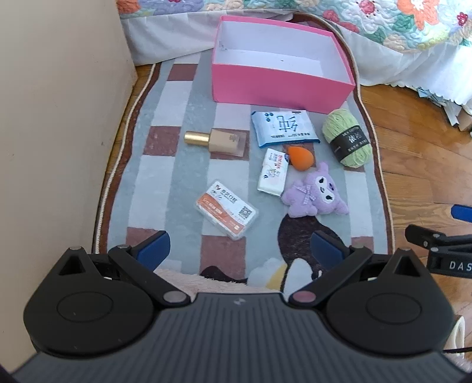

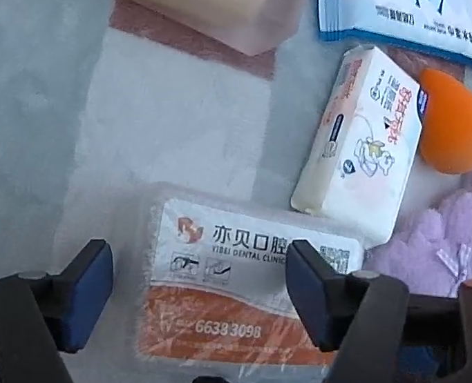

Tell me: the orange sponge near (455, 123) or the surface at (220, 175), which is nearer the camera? Should be the surface at (220, 175).
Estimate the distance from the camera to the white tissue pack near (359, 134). 20.3 centimeters.
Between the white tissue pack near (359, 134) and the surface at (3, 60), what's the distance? Straight line: 13.7 centimeters.
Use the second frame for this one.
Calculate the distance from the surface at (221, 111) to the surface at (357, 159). ~5.7 centimeters
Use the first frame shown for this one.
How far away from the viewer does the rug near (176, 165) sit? Depth: 38.2 centimeters.
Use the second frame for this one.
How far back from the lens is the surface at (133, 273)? It's roughly 17.4 centimeters from the lens.
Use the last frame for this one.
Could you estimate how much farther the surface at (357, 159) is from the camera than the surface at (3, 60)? The surface at (357, 159) is farther by 4.7 centimeters.
